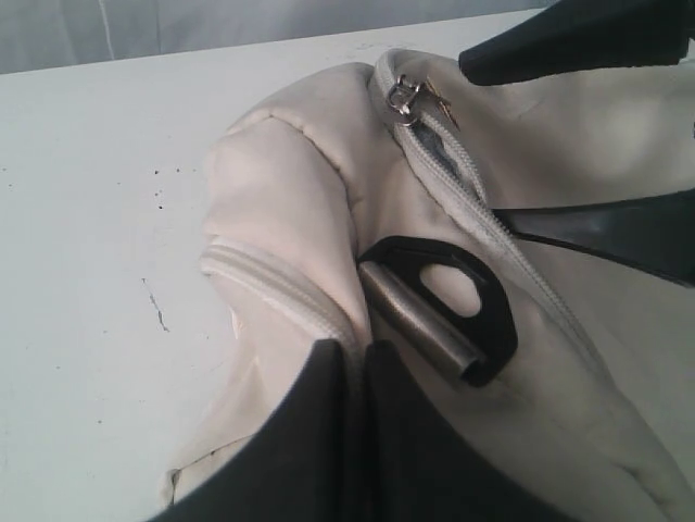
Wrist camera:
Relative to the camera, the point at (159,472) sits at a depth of 0.268 metres.
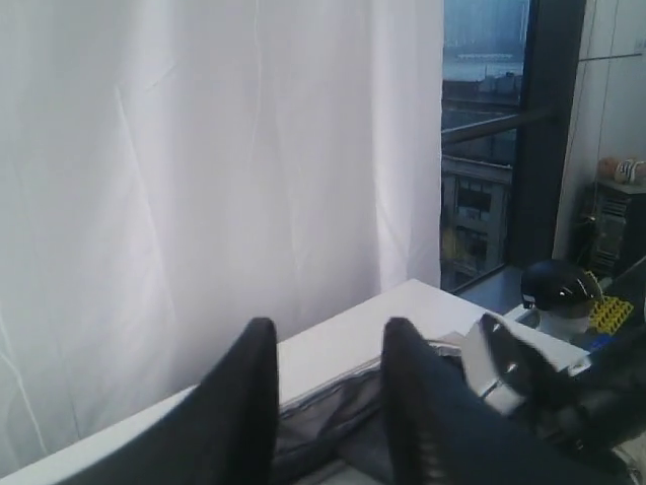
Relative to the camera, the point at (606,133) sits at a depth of 2.207 metres.
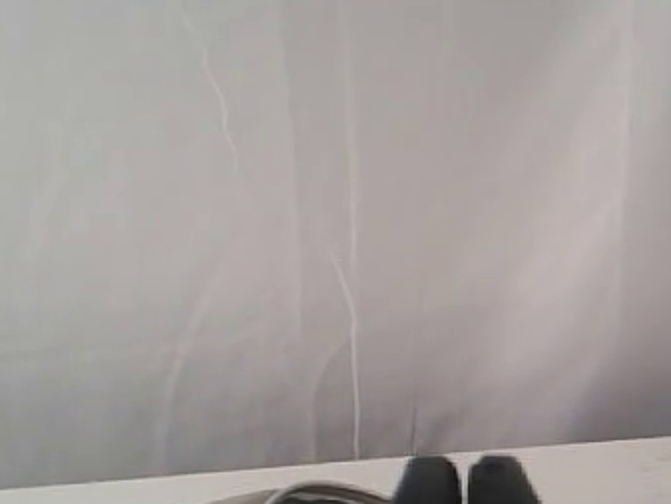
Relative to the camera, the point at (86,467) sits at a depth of 0.789 metres.
